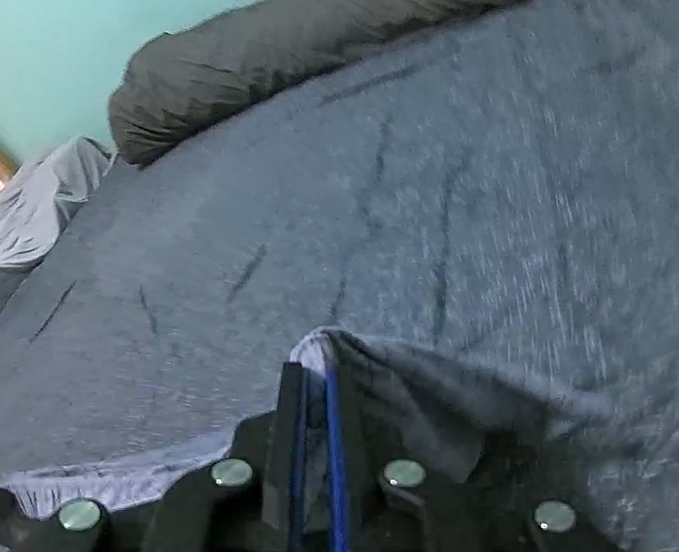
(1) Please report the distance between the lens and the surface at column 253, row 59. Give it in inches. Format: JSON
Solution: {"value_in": 37.0}
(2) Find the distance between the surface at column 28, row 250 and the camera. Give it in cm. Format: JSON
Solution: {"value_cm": 112.4}
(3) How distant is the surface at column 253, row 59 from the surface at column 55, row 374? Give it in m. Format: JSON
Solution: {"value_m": 0.728}
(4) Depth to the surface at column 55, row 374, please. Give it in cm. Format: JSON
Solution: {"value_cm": 65.9}
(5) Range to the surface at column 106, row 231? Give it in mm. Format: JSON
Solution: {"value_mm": 1009}
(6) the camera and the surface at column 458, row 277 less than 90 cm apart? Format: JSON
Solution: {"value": true}
